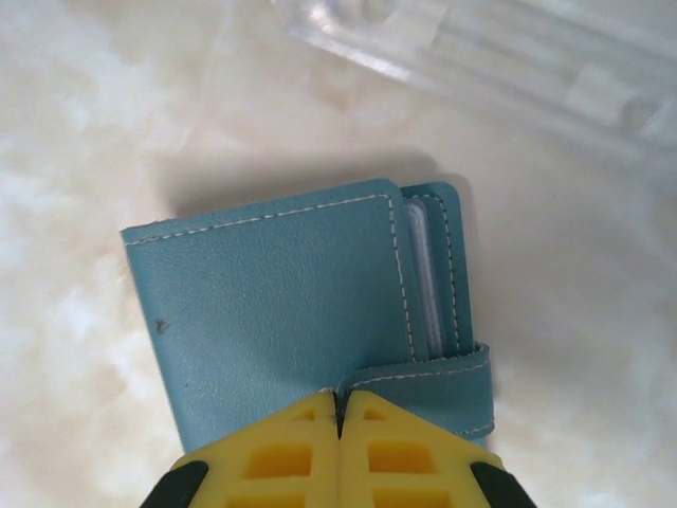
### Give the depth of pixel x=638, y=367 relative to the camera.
about 4.0 in

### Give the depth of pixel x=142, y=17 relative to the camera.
about 4.1 in

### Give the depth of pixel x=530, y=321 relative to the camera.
about 4.1 in

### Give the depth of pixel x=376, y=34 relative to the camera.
about 3.8 in

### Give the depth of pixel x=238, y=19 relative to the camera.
about 3.9 in

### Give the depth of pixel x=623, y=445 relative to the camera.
about 4.2 in

